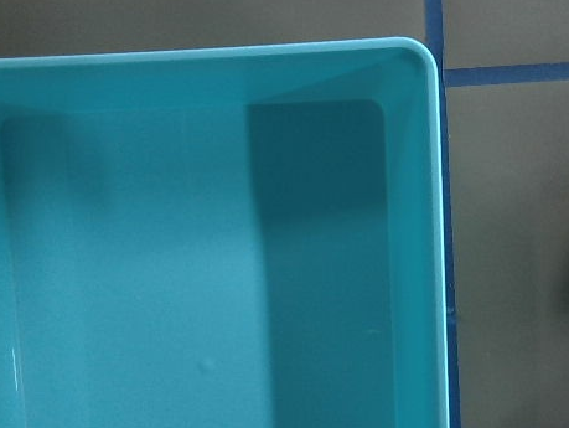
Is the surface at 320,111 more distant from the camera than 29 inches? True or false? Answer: False
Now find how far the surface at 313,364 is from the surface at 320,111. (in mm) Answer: 148
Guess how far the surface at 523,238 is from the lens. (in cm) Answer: 32.7
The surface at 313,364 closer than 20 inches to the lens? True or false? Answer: True
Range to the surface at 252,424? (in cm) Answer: 34.4
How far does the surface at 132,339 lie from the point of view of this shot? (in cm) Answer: 34.6
